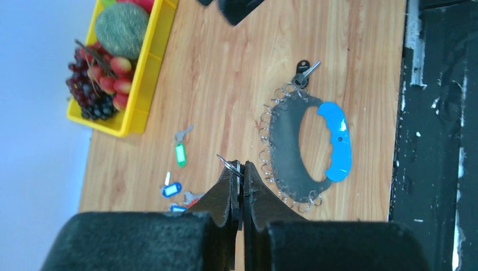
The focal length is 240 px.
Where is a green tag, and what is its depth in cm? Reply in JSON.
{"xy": [180, 147], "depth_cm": 49.2}
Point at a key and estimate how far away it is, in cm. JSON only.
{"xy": [301, 78], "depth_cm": 38.9}
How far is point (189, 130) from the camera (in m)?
0.491
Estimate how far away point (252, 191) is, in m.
0.095
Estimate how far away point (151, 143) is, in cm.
54.0
